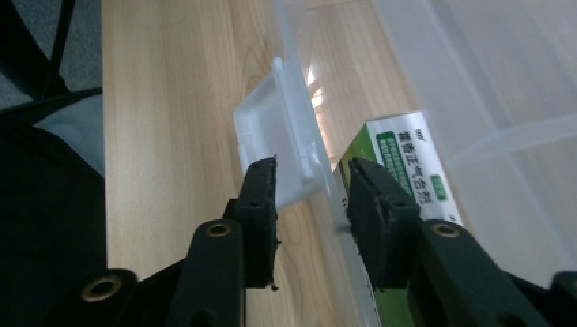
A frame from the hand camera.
> Which one is more distant from the lens: the point at (359,29) or the point at (422,177)?
the point at (359,29)
> Depth check: which is nearer the camera, the point at (456,123) or the point at (285,236)?
the point at (285,236)
> what is distance of the point at (489,180) to the camera
about 22.9 centimetres
> At what distance from the camera does the point at (438,117) appear?
about 24.6 centimetres
> How long would a straight line from the point at (285,236) to the point at (456,123) be?
about 16.9 centimetres
> How far is the point at (438,117) from the point at (489,180)?
about 6.2 centimetres
